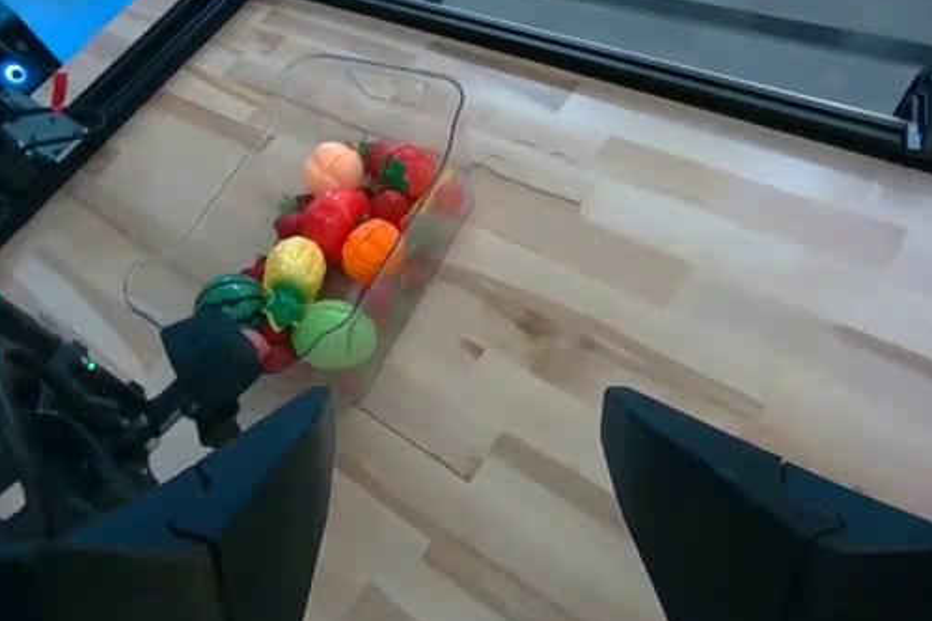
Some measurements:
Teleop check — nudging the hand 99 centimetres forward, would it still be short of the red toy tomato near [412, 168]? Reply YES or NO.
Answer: NO.
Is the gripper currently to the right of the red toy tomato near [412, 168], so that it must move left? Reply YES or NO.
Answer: YES.
